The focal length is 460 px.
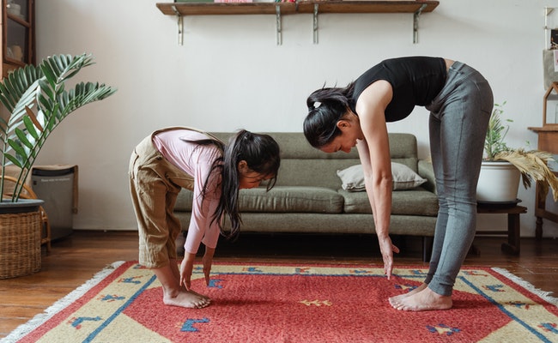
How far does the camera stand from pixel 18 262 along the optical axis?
6.95ft

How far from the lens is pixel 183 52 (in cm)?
327

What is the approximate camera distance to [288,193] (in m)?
2.47

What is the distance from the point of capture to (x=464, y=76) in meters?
1.55

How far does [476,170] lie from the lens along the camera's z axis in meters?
1.59

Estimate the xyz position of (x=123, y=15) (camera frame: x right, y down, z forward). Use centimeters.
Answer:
(-111, -111, 325)

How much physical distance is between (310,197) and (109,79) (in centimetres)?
180

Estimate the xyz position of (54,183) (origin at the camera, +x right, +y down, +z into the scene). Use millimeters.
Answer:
(-1409, 78, 2879)

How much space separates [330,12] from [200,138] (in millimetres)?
1979

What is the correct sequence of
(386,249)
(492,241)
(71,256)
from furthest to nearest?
(492,241) → (71,256) → (386,249)

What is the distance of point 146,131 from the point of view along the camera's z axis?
329 centimetres

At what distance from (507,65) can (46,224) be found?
3.17 metres

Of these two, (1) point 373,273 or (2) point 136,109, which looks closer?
(1) point 373,273

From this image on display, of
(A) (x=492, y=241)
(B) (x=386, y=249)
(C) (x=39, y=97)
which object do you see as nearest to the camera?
(B) (x=386, y=249)

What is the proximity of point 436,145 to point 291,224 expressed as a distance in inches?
38.8

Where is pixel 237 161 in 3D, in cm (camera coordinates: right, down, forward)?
(-14, -3, 150)

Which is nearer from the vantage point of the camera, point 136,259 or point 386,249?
point 386,249

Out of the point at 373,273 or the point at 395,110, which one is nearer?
the point at 395,110

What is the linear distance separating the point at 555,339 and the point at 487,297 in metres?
0.42

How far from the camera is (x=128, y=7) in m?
3.25

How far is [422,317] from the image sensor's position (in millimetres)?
1591

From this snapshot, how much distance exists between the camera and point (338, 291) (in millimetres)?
1879

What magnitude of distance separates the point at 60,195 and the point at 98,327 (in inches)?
66.5
